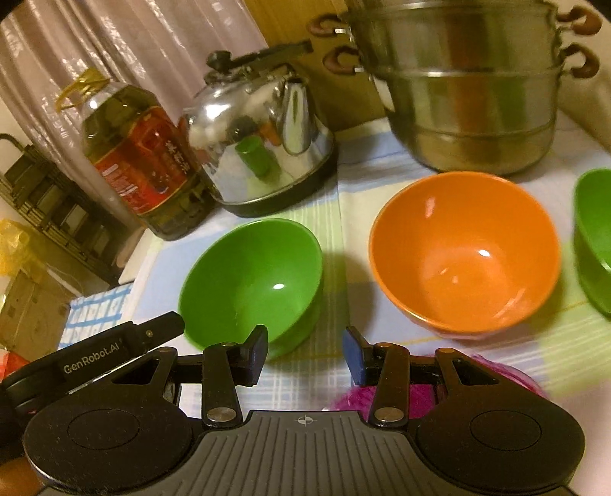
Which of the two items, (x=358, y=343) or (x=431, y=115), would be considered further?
(x=431, y=115)

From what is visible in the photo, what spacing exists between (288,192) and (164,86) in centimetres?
128.3

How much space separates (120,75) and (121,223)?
1227 mm

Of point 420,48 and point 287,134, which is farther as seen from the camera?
point 287,134

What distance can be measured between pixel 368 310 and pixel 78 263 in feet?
6.720

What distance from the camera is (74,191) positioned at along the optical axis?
1.567 meters

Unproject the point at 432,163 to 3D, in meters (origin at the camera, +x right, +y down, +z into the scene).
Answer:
(0.160, -0.125, 0.319)

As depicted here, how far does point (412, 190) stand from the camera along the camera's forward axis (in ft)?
0.752

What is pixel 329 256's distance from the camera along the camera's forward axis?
33.0 cm

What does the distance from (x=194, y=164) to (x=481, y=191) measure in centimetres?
38.8

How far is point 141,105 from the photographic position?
338mm

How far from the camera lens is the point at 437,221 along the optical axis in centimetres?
23.7

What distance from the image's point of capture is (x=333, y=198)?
0.391 meters

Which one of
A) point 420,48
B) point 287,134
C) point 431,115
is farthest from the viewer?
point 287,134

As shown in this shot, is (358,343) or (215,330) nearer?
(358,343)

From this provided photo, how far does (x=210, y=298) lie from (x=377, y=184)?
258mm

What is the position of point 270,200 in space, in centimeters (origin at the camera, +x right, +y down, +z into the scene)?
(-4.9, -8.9, 39.5)

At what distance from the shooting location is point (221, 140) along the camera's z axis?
1.134 ft

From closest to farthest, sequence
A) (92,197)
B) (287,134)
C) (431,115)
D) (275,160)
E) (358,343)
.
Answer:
(358,343) → (431,115) → (287,134) → (275,160) → (92,197)

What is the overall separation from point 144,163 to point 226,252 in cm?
23.1

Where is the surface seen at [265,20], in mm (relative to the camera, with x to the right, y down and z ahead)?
(-64, -399, 339)

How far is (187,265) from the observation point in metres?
0.430

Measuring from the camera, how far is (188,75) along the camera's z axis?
3.585ft
